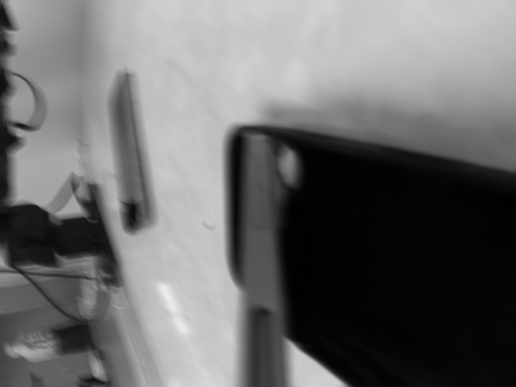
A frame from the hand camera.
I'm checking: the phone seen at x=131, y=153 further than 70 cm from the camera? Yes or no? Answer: No
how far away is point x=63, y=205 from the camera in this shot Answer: About 82.7 cm
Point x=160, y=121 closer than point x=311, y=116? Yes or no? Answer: No
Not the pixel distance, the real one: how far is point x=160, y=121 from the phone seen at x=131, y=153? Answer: About 6.9 cm
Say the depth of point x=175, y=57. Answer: About 25.8 cm
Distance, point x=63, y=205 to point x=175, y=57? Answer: About 68.0 cm
